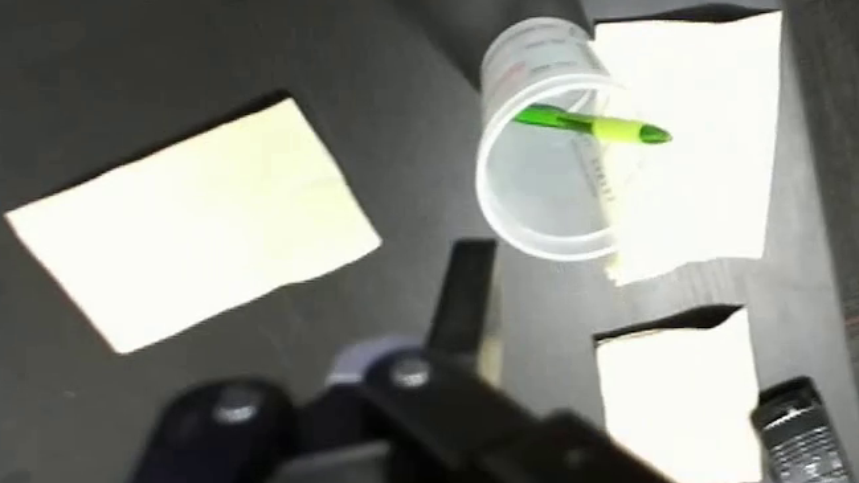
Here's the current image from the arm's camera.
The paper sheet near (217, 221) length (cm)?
around 16.8 cm
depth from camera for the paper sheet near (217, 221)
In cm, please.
around 53.9 cm
